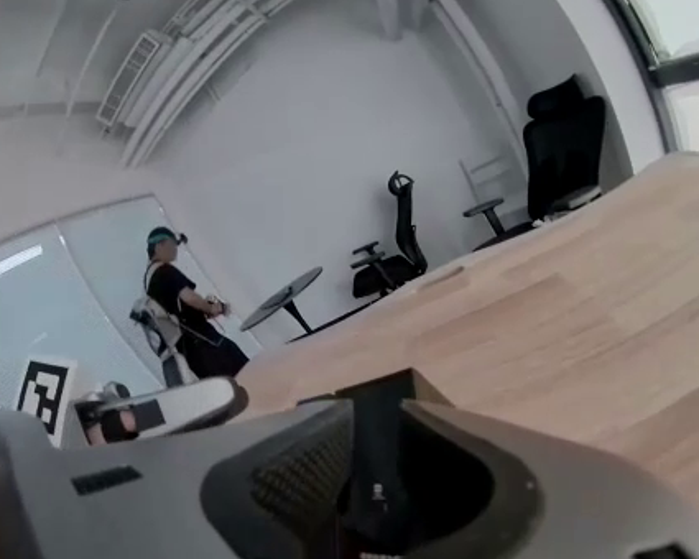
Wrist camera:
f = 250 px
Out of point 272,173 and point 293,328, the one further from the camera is point 293,328.
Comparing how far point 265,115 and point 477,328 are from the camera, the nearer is point 477,328.
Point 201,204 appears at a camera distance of 2.37 meters.
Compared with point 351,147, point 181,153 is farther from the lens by 0.33 meters.
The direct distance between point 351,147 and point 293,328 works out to 1.91 meters.
